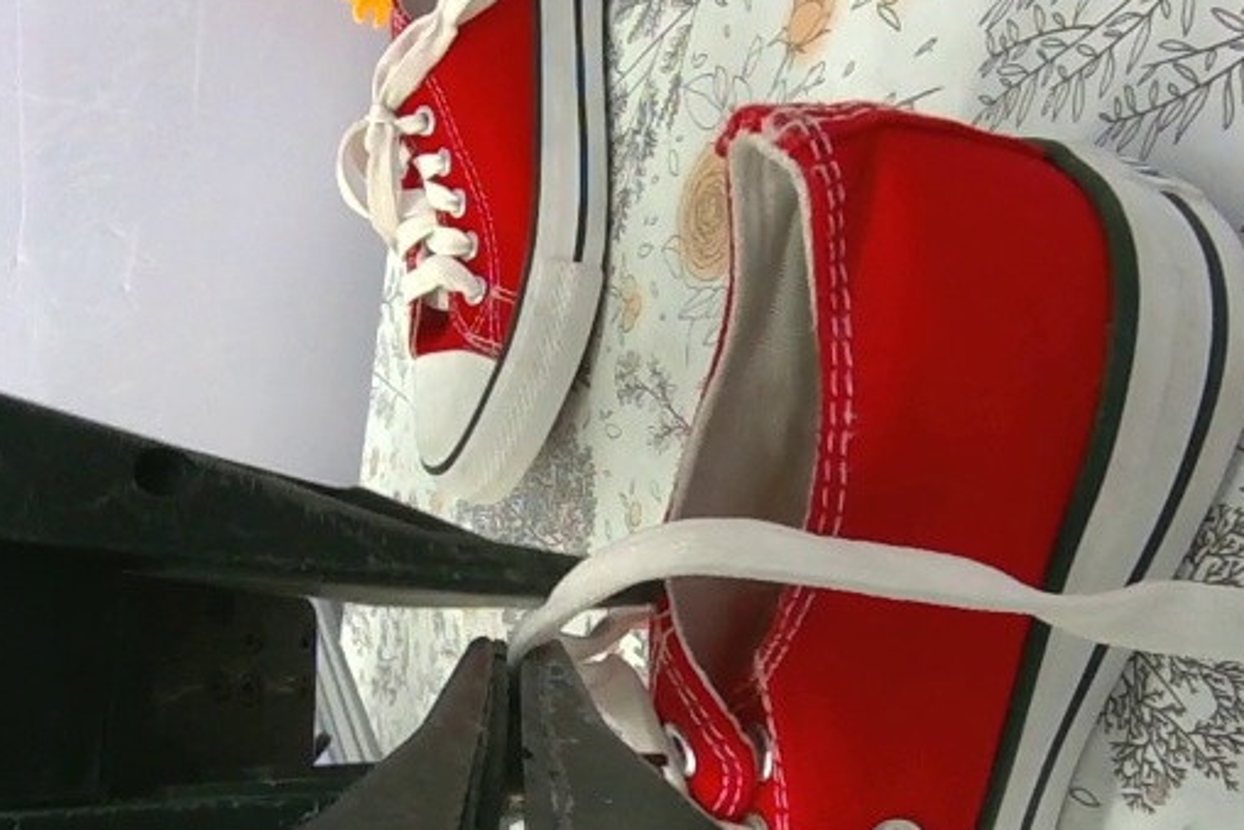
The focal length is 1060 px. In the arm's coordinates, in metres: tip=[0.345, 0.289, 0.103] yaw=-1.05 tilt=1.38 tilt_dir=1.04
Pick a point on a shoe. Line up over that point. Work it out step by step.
Shoe: pixel (473, 153)
Spot straight below the gripper: (756, 657)
Gap right in the image ≈ -0.175 m
Gap up in the image ≈ 0.172 m
Image right, in the arm's axes = (cos(yaw), sin(yaw)) = (cos(-1.05), sin(-1.05)) = (0.498, -0.867)
Image up, in the arm's axes = (-sin(yaw), cos(yaw)) = (0.867, 0.498)
Move = gap right · image right + gap up · image up = -0.175 · (0.498, -0.867) + 0.172 · (0.867, 0.498) = (0.062, 0.237) m
New position = tip + move = (0.345, 0.289) + (0.062, 0.237) = (0.407, 0.526) m
Distance to move = √(0.062² + 0.237²) = 0.245 m
Lined up already (within 0.02 m)? 0.245 ≥ 0.02, so no
